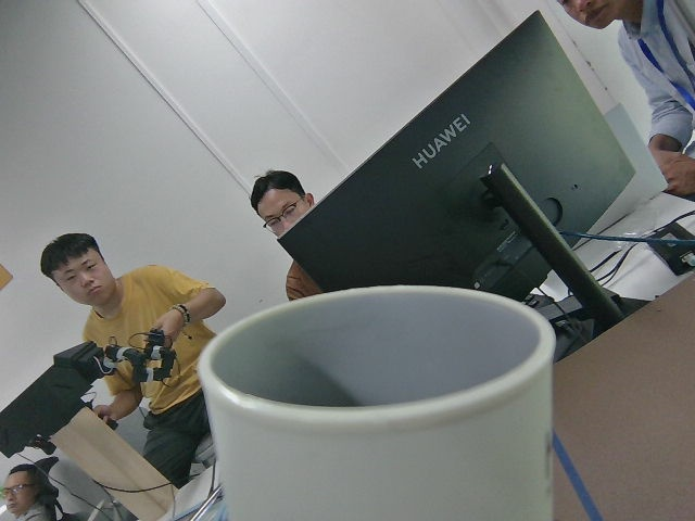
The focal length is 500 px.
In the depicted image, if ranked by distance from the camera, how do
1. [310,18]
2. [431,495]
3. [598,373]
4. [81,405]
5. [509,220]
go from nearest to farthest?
[431,495], [598,373], [509,220], [81,405], [310,18]

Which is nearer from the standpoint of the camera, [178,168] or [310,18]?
[310,18]

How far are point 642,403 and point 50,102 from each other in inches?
105.97

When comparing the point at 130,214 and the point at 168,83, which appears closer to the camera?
the point at 168,83

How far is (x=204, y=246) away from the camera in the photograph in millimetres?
2580

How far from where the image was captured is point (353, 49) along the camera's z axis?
2.352m

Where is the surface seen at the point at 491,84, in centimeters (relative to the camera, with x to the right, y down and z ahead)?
(21.2, -25.8, 74.0)

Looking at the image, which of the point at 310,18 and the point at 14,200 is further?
the point at 14,200

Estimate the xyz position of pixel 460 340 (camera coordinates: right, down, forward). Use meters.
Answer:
(0.039, 0.028, 0.174)

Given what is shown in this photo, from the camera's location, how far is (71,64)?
7.661 feet

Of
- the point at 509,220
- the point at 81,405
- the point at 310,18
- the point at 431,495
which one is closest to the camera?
the point at 431,495

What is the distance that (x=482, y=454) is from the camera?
0.377 ft

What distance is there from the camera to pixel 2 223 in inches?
99.55

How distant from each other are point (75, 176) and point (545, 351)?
2.759m

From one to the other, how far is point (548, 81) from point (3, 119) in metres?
2.577

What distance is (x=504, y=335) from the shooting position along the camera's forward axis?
0.161 metres

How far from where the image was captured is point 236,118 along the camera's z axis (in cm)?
242.1

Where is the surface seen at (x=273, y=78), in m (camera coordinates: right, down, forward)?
(-0.355, -0.855, 2.377)

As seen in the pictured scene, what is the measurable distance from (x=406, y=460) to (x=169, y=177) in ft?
8.451

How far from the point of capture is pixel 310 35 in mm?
2334

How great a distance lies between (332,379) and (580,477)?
0.415 metres

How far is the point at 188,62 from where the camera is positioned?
92.46 inches

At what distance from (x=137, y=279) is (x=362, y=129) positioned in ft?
4.080
